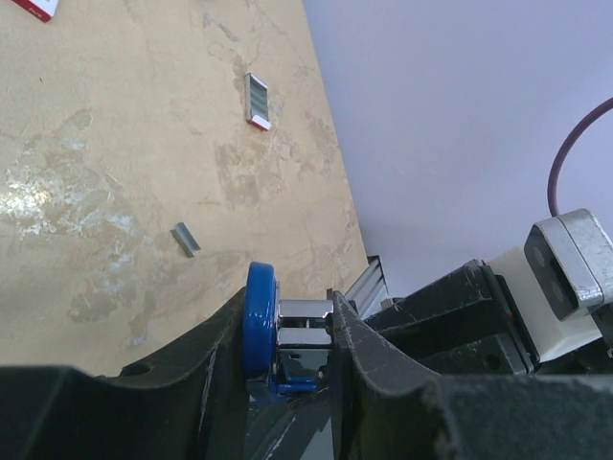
Q1. Tell me how far into the scene the point at (145, 70) sits, measured from the camera. Round it.
A1. 37 cm

Q2. Range to the point at (555, 262)? Round it.
A2. 16 cm

Q3. Camera-wise, the point at (463, 58) or the point at (321, 308), which is closer?
A3. the point at (321, 308)

Q4. Out of the point at (470, 278) and the point at (214, 191), which is closer in?
A4. the point at (470, 278)

Q5. Range to the point at (537, 250)? Round it.
A5. 18 cm

Q6. Can you estimate how far the point at (537, 250) is from the point at (145, 70)? Round it.
A6. 38 cm

